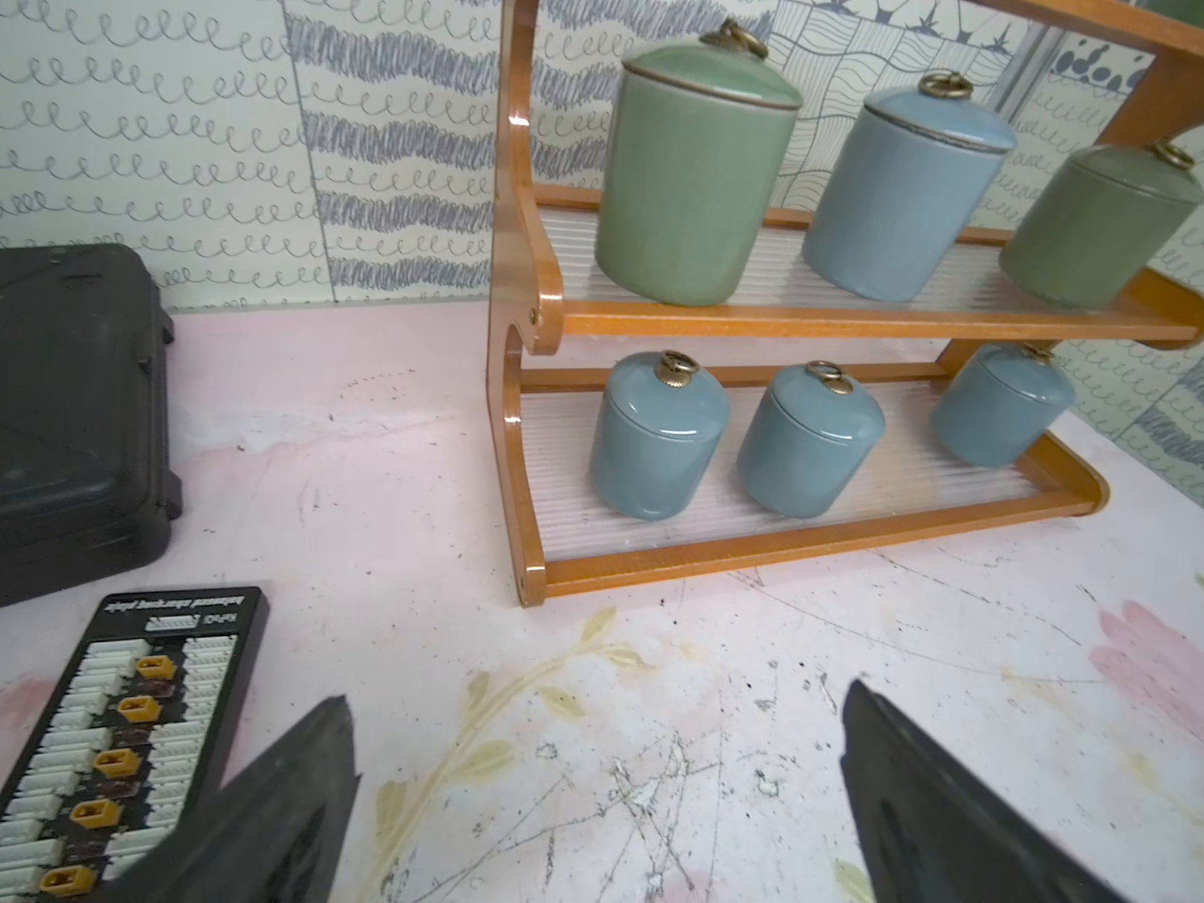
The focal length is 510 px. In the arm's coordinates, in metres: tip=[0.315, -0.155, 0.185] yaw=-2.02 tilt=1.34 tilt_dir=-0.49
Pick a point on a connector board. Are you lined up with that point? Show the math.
Connector board: pixel (101, 743)
Going straight down, the gripper lands: below the image
Offset right in the image ≈ -0.178 m
Offset up in the image ≈ 0.041 m
Image right, in the arm's axes = (cos(yaw), sin(yaw)) = (cos(-2.02), sin(-2.02)) = (-0.434, -0.901)
Image up, in the arm's axes = (-sin(yaw), cos(yaw)) = (0.901, -0.434)
Move = offset right · image right + offset up · image up = -0.178 · (-0.434, -0.901) + 0.041 · (0.901, -0.434) = (0.114, 0.143) m
Goal = tip + move = (0.315, -0.155) + (0.114, 0.143) = (0.429, -0.012) m
Length of the move = √(0.114² + 0.143²) = 0.183 m
Lined up (within 0.02 m)? 0.183 ≥ 0.02, so no
